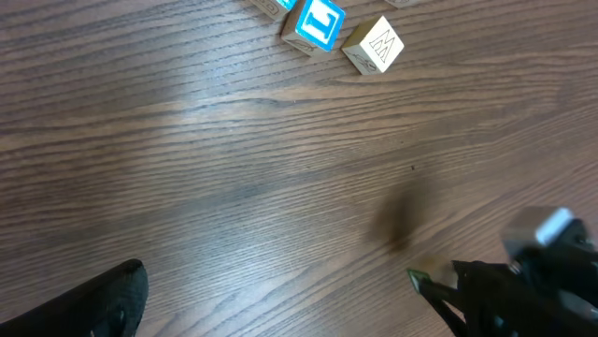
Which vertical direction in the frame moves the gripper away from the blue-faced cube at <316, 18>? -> Down
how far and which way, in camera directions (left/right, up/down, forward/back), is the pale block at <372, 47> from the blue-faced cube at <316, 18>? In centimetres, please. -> Right: 4 centimetres, down: 1 centimetre, forward: 2 centimetres
